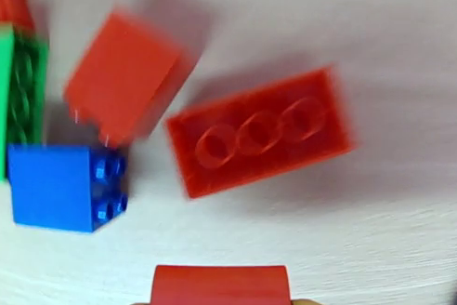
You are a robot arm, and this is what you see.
If the robot turns its camera a little to the right, does the blue brick at x=67, y=189 move toward the middle of the view?
A: yes B: no
Answer:
B
From the camera's spot, on which side of the red lego at x=286, y=125 should I tell someone to look for the blue brick at x=67, y=189, right or left?
A: left B: right
Answer:
A
